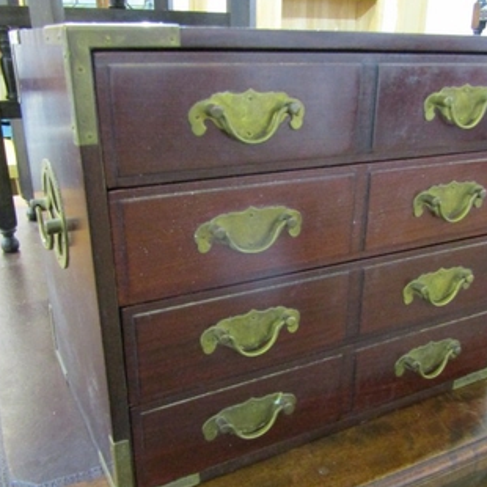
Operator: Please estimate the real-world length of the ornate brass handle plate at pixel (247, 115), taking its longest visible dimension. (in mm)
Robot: Around 81 mm
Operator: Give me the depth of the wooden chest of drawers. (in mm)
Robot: Around 538 mm
